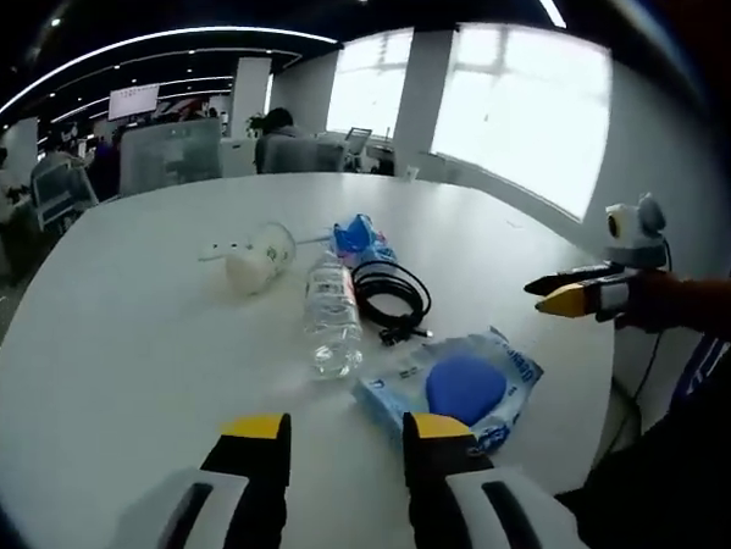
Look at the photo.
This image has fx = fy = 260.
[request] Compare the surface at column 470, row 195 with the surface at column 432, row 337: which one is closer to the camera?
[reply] surface at column 432, row 337
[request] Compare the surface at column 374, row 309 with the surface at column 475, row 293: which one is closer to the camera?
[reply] surface at column 374, row 309
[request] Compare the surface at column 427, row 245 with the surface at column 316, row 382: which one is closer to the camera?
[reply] surface at column 316, row 382
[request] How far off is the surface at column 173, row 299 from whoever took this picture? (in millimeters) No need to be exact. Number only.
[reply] 277
